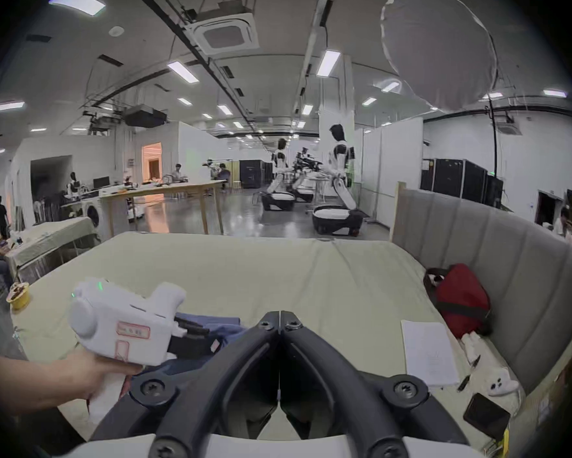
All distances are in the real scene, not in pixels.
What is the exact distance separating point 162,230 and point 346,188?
2945mm

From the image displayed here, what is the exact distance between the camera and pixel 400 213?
3.058ft

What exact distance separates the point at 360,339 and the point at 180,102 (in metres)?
9.697

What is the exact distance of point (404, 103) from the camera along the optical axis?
6.016m

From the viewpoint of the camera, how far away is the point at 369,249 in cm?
92.0

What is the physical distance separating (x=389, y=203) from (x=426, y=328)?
8.965 feet

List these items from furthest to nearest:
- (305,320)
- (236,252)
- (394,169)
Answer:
(394,169)
(236,252)
(305,320)

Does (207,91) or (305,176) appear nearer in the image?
(305,176)

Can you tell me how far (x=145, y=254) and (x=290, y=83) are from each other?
8092 millimetres

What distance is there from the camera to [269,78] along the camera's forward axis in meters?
5.775

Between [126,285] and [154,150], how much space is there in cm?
781.1

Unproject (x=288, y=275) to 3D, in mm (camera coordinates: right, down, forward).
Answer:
(10, 175, 685)

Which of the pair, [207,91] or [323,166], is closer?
[323,166]

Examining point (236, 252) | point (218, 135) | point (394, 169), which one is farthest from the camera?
point (218, 135)

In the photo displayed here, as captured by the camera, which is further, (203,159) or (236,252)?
(203,159)

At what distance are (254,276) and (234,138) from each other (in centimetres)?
800.2

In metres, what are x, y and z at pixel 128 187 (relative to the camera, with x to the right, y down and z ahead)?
(-2.369, -0.650, 2.069)

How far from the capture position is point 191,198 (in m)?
6.074

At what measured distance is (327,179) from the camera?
3.648 metres

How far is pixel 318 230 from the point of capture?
2510mm

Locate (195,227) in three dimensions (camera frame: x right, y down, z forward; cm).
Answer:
(-151.9, -3.0, 284.0)

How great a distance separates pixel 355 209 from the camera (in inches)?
96.65

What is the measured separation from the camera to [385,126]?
2547 mm
